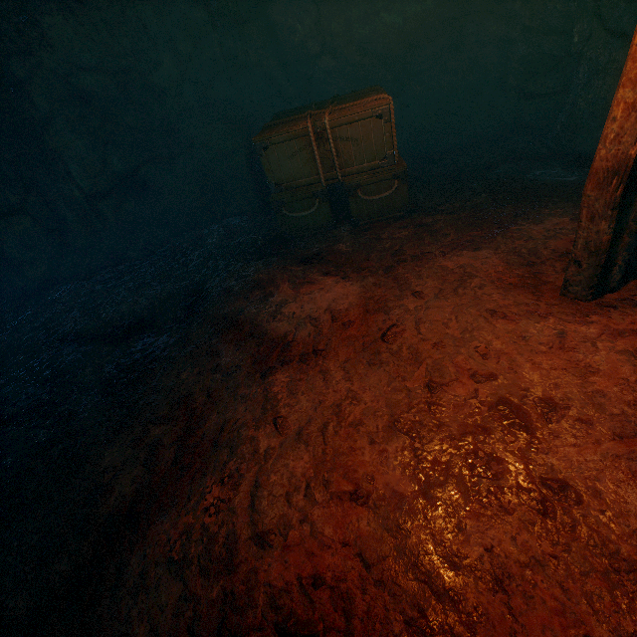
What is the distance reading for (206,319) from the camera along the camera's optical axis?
15.1 feet

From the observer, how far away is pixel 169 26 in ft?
21.9

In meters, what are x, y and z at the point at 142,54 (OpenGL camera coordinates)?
(-3.74, 5.63, -6.78)

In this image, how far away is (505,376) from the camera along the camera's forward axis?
2652 mm

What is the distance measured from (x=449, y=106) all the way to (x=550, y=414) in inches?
282

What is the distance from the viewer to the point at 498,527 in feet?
6.35

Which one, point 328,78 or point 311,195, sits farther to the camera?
point 328,78

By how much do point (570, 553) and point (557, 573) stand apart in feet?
0.44

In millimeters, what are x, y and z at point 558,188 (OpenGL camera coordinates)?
(3538, 1912, -4688)

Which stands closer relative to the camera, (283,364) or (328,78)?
(283,364)

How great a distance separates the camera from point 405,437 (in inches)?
97.3

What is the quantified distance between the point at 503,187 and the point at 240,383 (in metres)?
5.11

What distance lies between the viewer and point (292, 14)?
679 centimetres

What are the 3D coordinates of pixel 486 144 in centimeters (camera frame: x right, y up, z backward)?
(360, 373, -684)

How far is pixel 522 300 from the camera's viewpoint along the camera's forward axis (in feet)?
10.5

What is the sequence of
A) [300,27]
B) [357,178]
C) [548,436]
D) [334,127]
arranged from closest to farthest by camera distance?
[548,436], [334,127], [357,178], [300,27]

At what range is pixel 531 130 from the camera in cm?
657

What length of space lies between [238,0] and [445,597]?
30.2 feet

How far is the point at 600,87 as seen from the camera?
496 centimetres

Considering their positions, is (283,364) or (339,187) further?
(339,187)

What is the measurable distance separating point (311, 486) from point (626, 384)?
95.2 inches

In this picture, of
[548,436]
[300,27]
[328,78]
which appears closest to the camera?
[548,436]

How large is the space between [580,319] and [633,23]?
15.9 feet
